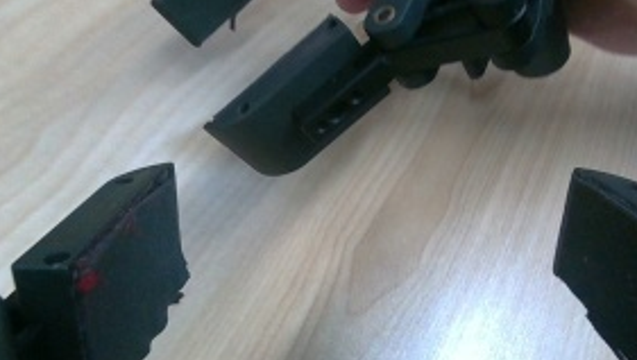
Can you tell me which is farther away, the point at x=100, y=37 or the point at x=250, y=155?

The point at x=100, y=37.

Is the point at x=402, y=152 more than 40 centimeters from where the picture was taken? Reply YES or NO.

NO.

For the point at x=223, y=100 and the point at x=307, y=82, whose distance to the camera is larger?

The point at x=223, y=100.

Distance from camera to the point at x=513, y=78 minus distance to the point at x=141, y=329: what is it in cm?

17.1 centimeters.

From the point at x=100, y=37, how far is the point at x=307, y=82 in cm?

13.6 centimeters.

